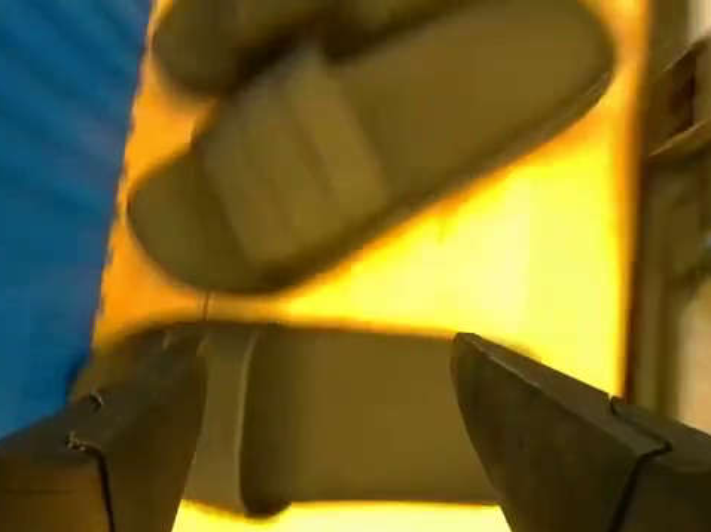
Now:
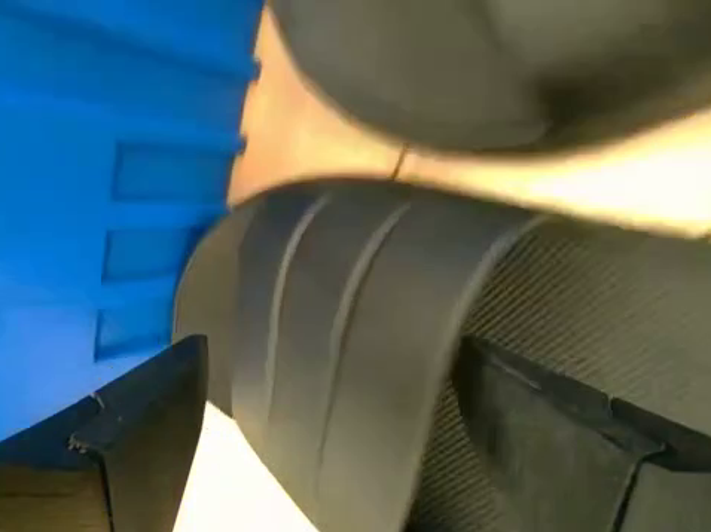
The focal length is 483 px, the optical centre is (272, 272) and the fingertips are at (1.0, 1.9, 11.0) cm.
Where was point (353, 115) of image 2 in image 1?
[175, 279]
